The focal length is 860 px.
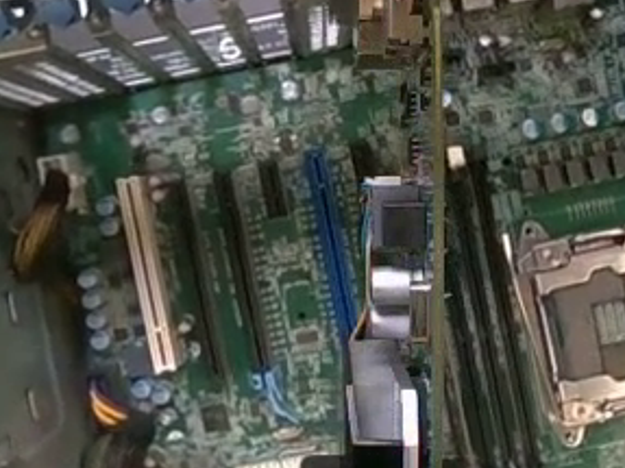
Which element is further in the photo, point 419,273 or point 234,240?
point 234,240

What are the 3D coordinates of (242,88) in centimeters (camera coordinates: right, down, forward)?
(-3.1, -6.4, 38.0)

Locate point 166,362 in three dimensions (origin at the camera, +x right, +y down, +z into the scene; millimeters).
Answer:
(-63, 55, 373)

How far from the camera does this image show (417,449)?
0.13 m

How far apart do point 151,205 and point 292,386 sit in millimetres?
101

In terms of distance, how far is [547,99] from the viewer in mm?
377

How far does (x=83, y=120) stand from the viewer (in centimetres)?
38.0

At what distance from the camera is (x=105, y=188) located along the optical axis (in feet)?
1.25

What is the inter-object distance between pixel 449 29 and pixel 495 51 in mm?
22

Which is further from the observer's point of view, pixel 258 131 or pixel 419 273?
pixel 258 131

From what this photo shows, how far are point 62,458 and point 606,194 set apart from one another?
256 millimetres

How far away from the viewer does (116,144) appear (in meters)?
0.38

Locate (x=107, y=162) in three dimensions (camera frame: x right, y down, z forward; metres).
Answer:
(-0.090, -0.032, 0.381)

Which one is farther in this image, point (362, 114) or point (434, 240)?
point (362, 114)

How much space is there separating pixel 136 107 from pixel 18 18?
114mm

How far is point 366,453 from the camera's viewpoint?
133 millimetres

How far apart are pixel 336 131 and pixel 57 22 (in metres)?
0.15

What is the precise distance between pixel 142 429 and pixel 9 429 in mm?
47

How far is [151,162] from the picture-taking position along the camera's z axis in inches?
15.00

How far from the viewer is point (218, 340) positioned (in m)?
0.38

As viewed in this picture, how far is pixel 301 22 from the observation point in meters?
0.31
